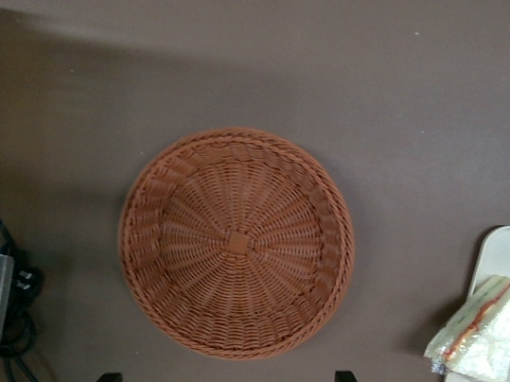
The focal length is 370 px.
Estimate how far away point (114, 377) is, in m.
0.132
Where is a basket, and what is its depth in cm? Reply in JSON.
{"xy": [237, 244], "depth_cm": 49.5}
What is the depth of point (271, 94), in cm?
47.5
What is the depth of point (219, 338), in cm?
49.5
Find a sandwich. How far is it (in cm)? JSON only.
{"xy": [479, 328], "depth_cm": 47.8}
